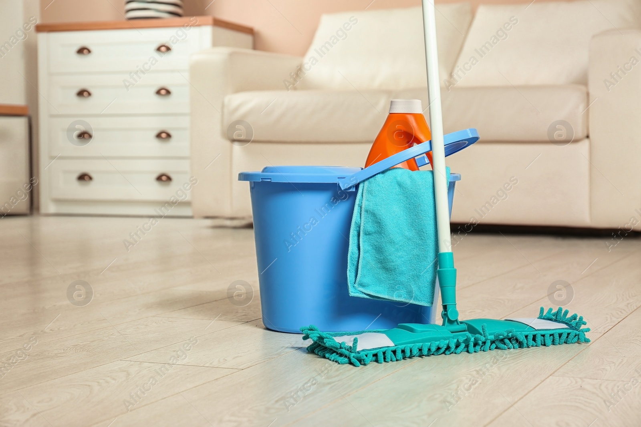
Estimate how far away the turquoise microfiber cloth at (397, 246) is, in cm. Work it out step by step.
Edges: (398, 168), (390, 301)
Real size ≈ 19.3 cm
Size in pixels = sqrt((398 - 390)^2 + (301 - 168)^2) = 133 px
Focal length ≈ 1490 px
Distance = focal length * real size / size in pixels = 1490 * 19.3 / 133 = 216.2 cm
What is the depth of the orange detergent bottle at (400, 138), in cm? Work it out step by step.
Edges: (393, 99), (366, 167)
Real size ≈ 11.0 cm
Size in pixels = sqrt((393 - 366)^2 + (167 - 99)^2) = 73 px
Distance = focal length * real size / size in pixels = 1490 * 11.0 / 73 = 224.5 cm
